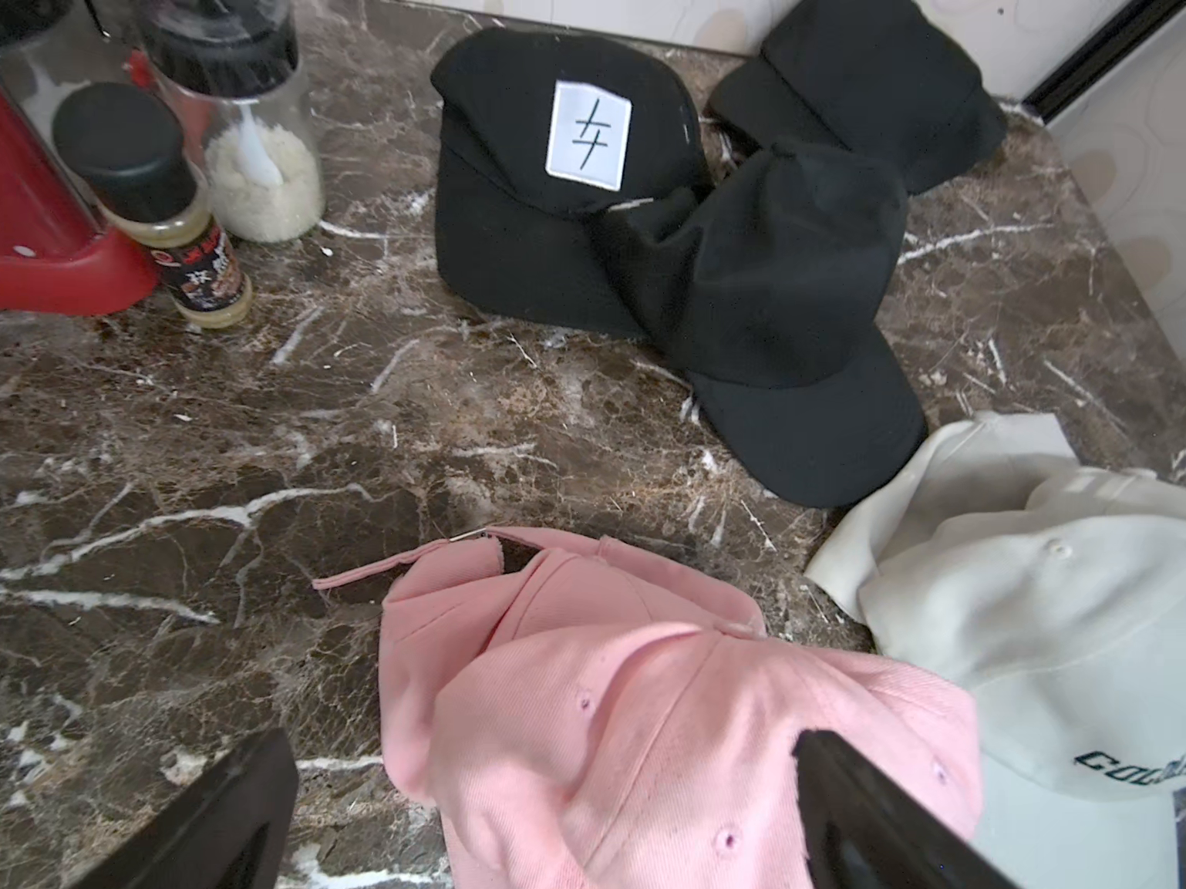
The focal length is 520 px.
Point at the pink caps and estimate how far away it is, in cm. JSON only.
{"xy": [607, 705], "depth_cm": 15.7}
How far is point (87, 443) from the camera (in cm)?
24.7
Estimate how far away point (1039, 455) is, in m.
0.335
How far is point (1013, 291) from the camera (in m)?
0.458
